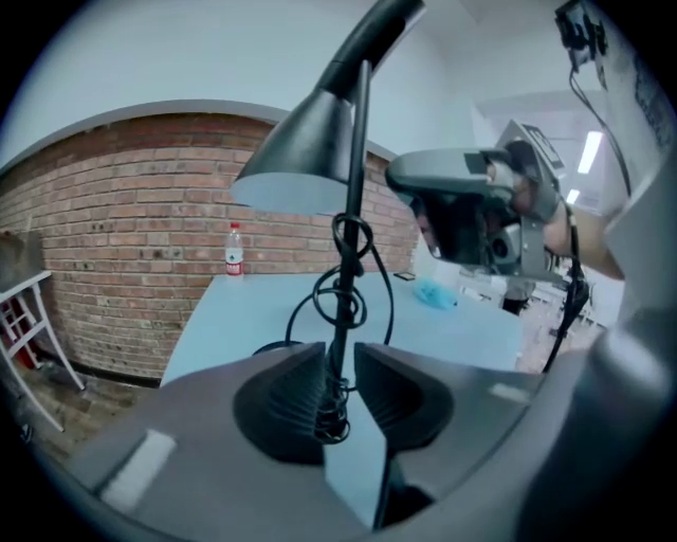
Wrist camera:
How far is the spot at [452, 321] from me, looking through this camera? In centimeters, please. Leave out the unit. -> 49.7
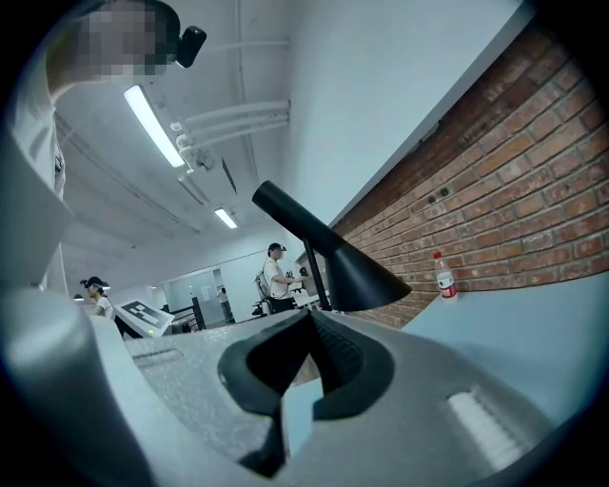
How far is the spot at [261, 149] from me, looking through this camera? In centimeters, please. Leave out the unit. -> 203.0
